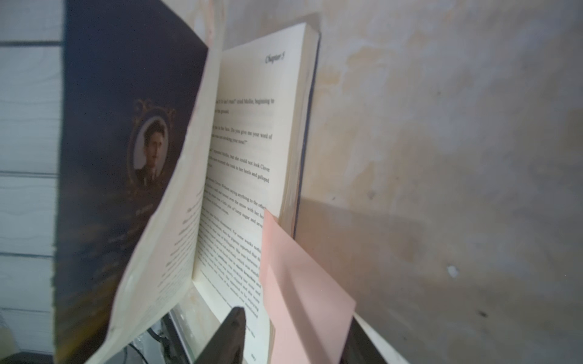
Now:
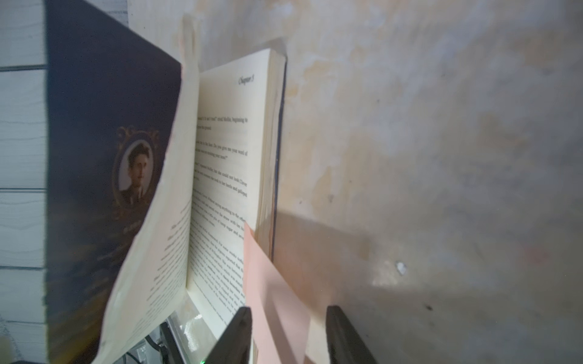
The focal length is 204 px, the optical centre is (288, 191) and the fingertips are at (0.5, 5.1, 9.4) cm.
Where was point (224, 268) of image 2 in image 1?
[237, 257]
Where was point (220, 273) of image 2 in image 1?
[233, 262]
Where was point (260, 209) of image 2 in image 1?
[285, 195]
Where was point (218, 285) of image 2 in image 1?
[229, 275]
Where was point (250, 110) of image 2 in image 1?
[278, 90]
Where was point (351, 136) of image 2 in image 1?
[401, 130]
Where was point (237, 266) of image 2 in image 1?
[254, 255]
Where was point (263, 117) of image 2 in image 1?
[294, 97]
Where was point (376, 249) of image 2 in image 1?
[423, 249]
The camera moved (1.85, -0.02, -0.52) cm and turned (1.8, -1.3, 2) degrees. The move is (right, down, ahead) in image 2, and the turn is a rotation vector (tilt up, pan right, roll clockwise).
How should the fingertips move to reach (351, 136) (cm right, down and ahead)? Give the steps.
Same point in image 1: (401, 130)
Lens distortion: small
With the camera's turn undone = (401, 130) rotated by (-1.8, 1.3, -2) degrees = (404, 132)
Parallax in x = 404 - 351 = 53 px
Pixels from centre = 404 - 288 = 116 px
Depth = (focal length × move right - pixels from centre × move ahead) / parallax = (204 × 1.85 - 116 × (-0.52)) / 53 = (377.4 - (-60.32)) / 53 = 437.72 / 53 = 8.3 cm
Right of the camera = (x - centre x) × depth / focal length = (351 - 288) × 8.3 / 204 = 2.6 cm
Down from the camera = (y - centre y) × depth / focal length = (136 - 191) × 8.3 / 204 = -2.2 cm
From the fingertips = (right, down, depth) - fingertips = (2.6, -2.2, 8.3) - (0.5, 5.1, 9.4) = (2.1, -7.3, -1.1) cm
If I closed now, would that point be between the fingertips? no
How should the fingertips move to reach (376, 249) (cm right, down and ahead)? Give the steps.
Same point in image 1: (423, 249)
Lens distortion: small
With the camera's turn undone = (423, 249) rotated by (-1.8, 1.3, -2) degrees = (433, 252)
Parallax in x = 433 - 376 = 57 px
Pixels from centre = 433 - 288 = 145 px
Depth = (focal length × move right - pixels from centre × move ahead) / parallax = (204 × 1.85 - 145 × (-0.52)) / 57 = (377.4 - (-75.4)) / 57 = 452.8 / 57 = 7.9 cm
Right of the camera ≈ 3.4 cm
Down from the camera ≈ 2.1 cm
From the fingertips = (right, down, depth) - fingertips = (3.4, 2.1, 7.9) - (0.5, 5.1, 9.4) = (2.9, -3.0, -1.5) cm
If I closed now, would that point be between the fingertips? no
